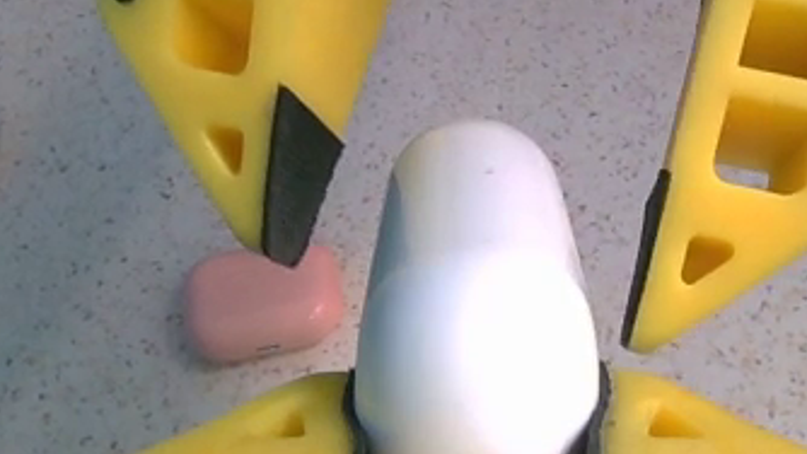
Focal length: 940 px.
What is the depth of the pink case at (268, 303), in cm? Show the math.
Actual size ≈ 5.7 cm
Endpoints: (188, 312), (341, 295)
Size in the image = √((341 - 188)² + (312 - 295)²) = 154 px
Distance = focal length × actual size / size in the image = 940 × 5.7 / 154 = 34.8 cm
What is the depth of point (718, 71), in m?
0.10
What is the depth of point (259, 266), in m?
0.36
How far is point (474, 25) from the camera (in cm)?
48.8
